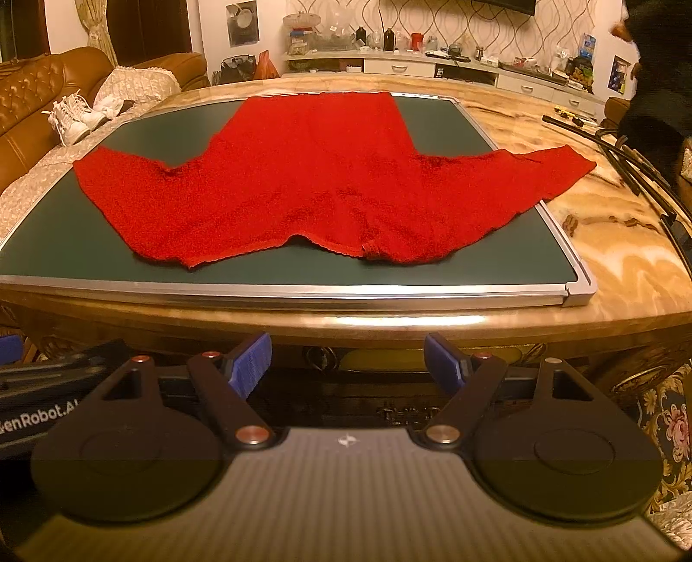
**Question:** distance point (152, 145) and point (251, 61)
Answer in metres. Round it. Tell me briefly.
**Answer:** Best guess: 1.90 m.

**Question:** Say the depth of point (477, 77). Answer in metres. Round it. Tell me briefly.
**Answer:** Maybe 1.78 m.

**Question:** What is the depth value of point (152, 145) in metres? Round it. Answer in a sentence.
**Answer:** It's roughly 0.51 m from the lens.

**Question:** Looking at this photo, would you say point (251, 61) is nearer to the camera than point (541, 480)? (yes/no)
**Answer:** no

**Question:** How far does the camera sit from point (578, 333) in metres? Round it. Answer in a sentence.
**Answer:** The depth is 0.26 m.

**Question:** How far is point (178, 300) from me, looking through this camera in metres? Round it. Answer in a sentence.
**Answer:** I'd estimate 0.26 m.

